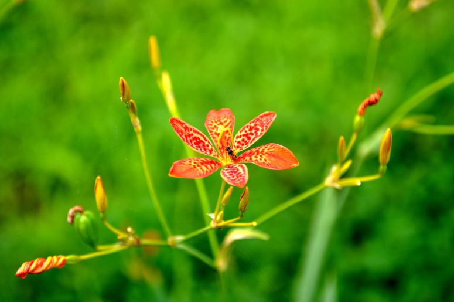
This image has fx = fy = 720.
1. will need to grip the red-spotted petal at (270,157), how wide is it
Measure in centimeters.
The red-spotted petal at (270,157) is roughly 0.9 cm across.
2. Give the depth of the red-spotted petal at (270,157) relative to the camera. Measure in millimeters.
The red-spotted petal at (270,157) sits 275 mm from the camera.
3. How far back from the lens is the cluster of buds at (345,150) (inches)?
From the viewpoint of this photo, the cluster of buds at (345,150) is 12.0 in away.
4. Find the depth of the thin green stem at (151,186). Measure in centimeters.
In this image, the depth of the thin green stem at (151,186) is roughly 29.8 cm.
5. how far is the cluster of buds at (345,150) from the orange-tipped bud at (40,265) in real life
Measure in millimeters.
In the real scene, the orange-tipped bud at (40,265) and the cluster of buds at (345,150) are separated by 132 mm, point to point.
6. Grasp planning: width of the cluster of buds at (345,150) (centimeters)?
Edge to edge, the cluster of buds at (345,150) spans 2.2 cm.
